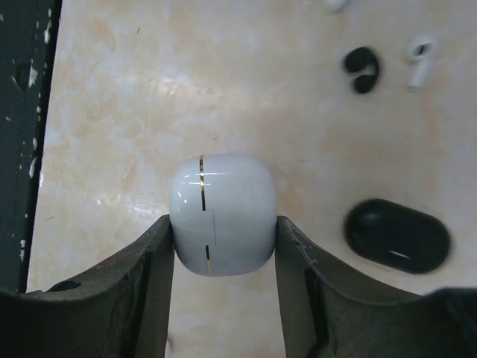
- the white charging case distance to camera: 0.126m.
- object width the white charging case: 0.043m.
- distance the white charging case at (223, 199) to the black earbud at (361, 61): 0.132m.
